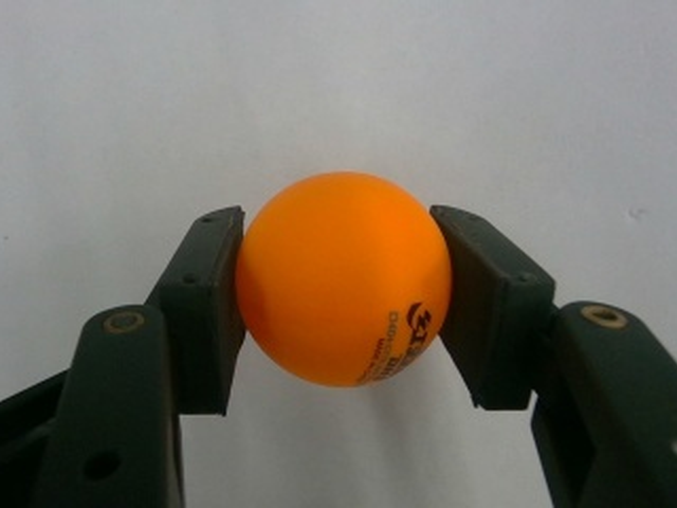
What's the camera depth reading for point (221, 140) (cm)? No need to be exact.
13 centimetres

What's the camera depth reading for point (396, 123) (cm)? No need to be exact.
14 centimetres

What's the camera depth reading for point (102, 227) (cm)? No need to be exact.
13 centimetres

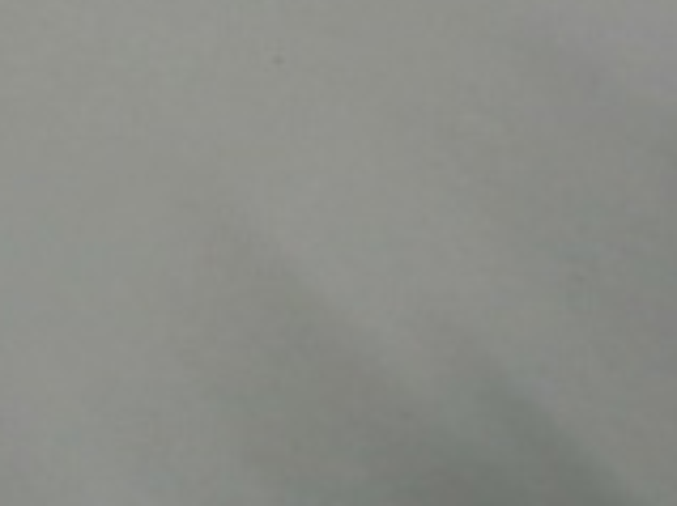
What's the camera depth reading for point (210, 23) (cm)? No need to be exact.
19 centimetres

What's the camera depth reading for point (10, 227) (cm)? No need to be exact.
17 centimetres

What's the camera depth reading for point (227, 465) (cm)? No need to be exact.
14 centimetres

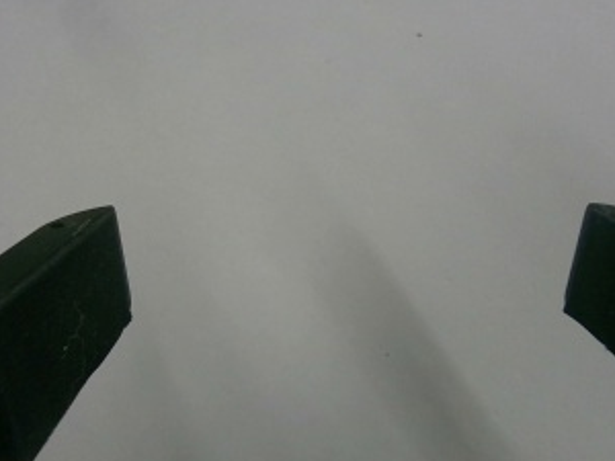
What's the camera depth reading for point (441, 441) (cm)? No need to be exact.
14 centimetres

What's the camera depth reading for point (474, 238) (cm)? No need to be exact.
17 centimetres

What's the camera depth reading for point (126, 287) (cm)? No need to be exact.
9 centimetres

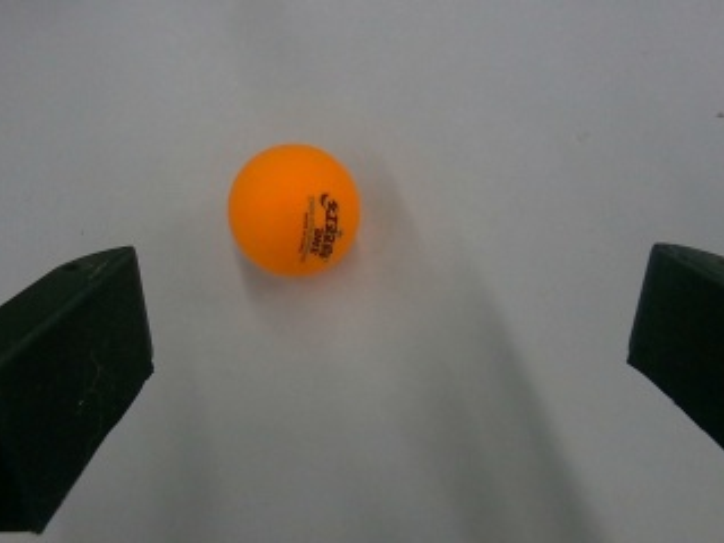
What's the camera depth reading for point (537, 107) (cm)? No need to be exact.
18 centimetres

What's the camera depth reading for point (399, 161) (cm)? No need to be exact.
17 centimetres

What's the camera depth reading for point (573, 116) (cm)? No need to be exact.
17 centimetres

